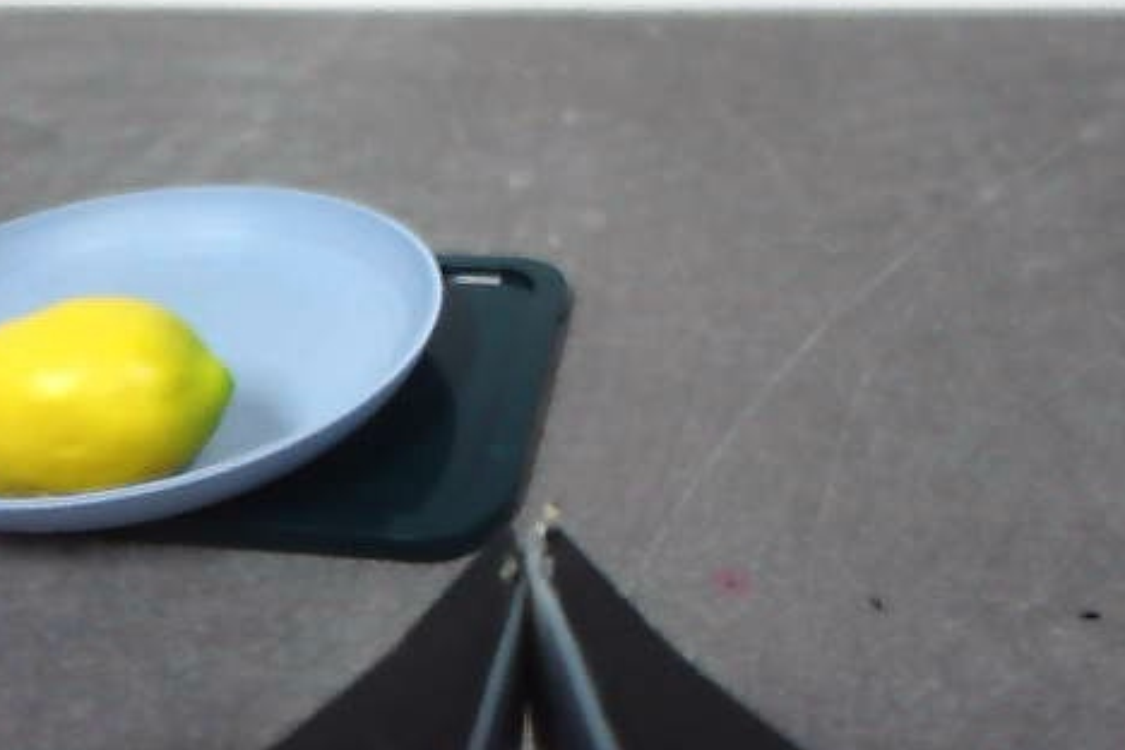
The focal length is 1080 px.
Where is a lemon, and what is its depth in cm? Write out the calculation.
Pixel: (85, 395)
Edge pixels: (68, 302), (99, 487)
Size in the image = sqrt((99 - 68)^2 + (487 - 302)^2) = 188 px
True size ≈ 5.4 cm
Distance from the camera = focal length * true size / size in the image = 1080 * 5.4 / 188 = 31.0 cm
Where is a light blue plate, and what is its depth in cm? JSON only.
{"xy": [308, 289], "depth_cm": 40.5}
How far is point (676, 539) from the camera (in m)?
0.30
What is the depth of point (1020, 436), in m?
0.34
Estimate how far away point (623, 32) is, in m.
0.69
